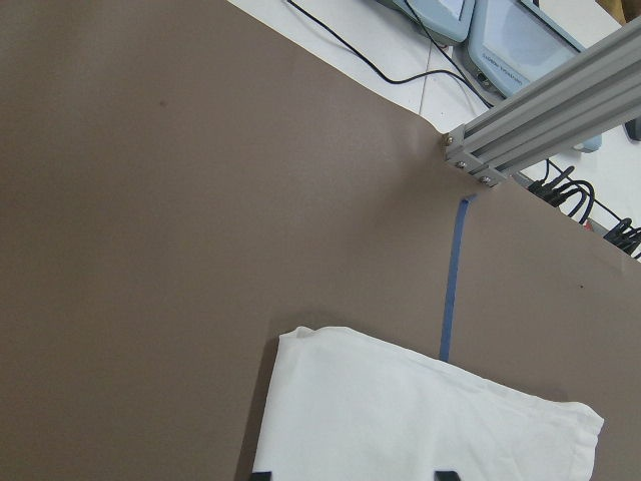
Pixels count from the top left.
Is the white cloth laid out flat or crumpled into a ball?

Laid out flat

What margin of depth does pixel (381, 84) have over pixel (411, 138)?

Roughly 16.0 cm farther from the camera.

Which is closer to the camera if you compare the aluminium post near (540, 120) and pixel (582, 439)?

The aluminium post near (540, 120), by the look of it.

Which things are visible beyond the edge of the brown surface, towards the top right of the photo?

Black cables and pale blue-grey plastic equipment

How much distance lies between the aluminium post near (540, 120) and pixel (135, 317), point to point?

Straight line: 33.9 cm.

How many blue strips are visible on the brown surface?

There is one blue strip on the brown surface.

